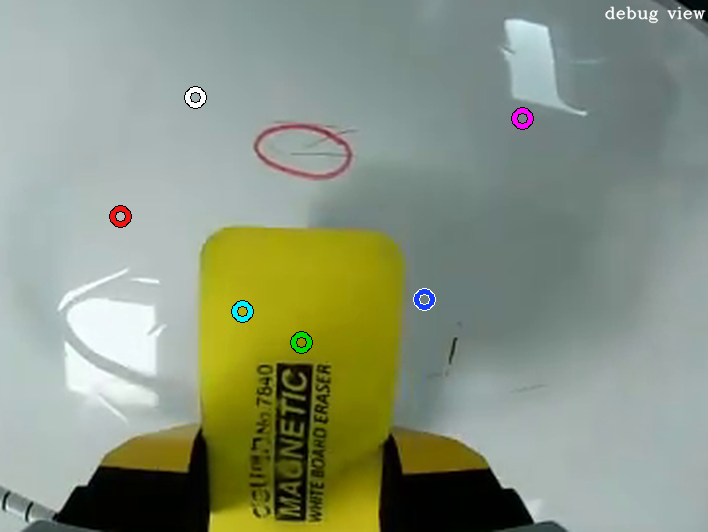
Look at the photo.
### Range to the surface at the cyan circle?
Approx. 3.4in

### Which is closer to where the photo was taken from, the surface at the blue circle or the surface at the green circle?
The surface at the green circle

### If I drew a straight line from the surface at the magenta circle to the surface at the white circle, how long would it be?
Approx. 5.9in

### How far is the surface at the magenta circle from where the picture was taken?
Approx. 6.9in

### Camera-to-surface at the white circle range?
Approx. 6.2in

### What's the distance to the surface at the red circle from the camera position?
Approx. 6.1in

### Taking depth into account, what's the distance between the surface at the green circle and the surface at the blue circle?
Approx. 3.7in

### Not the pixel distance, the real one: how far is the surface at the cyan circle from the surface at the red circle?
Approx. 4.2in

